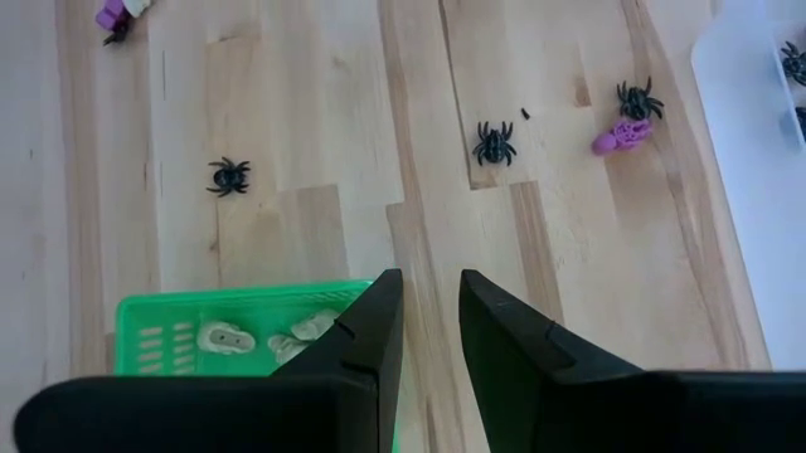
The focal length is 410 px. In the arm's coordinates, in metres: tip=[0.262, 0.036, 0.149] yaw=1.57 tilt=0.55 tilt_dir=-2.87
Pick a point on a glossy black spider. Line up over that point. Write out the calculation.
Glossy black spider: at (231, 174)
Going straight down, the gripper lands at: (453, 293)
Gap right in the image ≈ -0.152 m
Gap up in the image ≈ 0.081 m
Image right, in the arm's axes = (cos(yaw), sin(yaw)) = (cos(1.57), sin(1.57)) = (0.001, 1.000)
Image up, in the arm's axes = (-sin(yaw), cos(yaw)) = (-1.000, 0.001)
Move = gap right · image right + gap up · image up = -0.152 · (0.001, 1.000) + 0.081 · (-1.000, 0.001) = (-0.081, -0.152) m
Goal = tip + move = (0.262, 0.036) + (-0.081, -0.152) = (0.181, -0.116) m
Distance to move = √((-0.081)² + (-0.152)²) = 0.172 m
Lined up before the move (within 0.02 m)? 0.172 ≥ 0.02, so no
